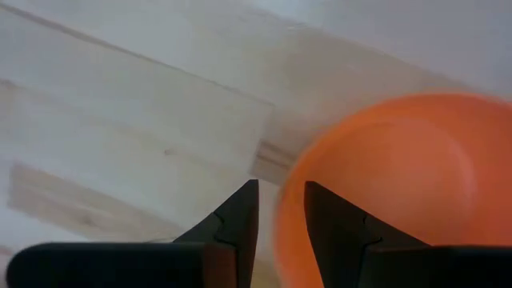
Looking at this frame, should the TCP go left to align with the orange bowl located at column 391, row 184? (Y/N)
N

